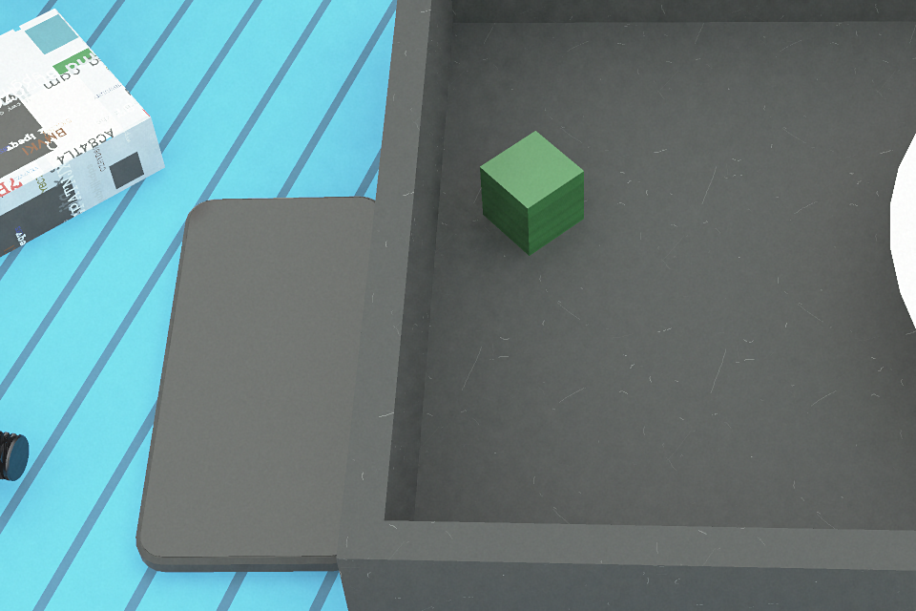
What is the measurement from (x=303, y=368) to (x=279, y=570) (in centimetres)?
7.6

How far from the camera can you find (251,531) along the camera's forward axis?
1.785 ft

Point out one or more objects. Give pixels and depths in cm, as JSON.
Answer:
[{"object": "phone", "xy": [258, 387], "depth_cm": 57.9}]

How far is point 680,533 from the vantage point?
46.0 cm

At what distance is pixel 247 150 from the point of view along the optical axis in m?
0.66

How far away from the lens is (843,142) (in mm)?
639

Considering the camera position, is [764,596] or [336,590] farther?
[336,590]

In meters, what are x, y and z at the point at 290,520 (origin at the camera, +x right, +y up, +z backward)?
(-0.054, -0.070, -0.546)

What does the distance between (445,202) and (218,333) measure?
0.330 feet

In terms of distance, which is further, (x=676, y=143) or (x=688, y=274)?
(x=676, y=143)

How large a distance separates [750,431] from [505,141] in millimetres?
158

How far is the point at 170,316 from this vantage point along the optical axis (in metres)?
0.61

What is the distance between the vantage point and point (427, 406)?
576 mm

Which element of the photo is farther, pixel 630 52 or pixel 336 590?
pixel 630 52

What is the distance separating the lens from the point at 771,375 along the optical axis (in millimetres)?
576

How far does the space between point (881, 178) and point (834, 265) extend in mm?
47

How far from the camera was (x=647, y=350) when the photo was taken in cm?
58.5

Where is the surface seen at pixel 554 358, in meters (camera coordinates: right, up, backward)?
(0.034, -0.018, -0.586)
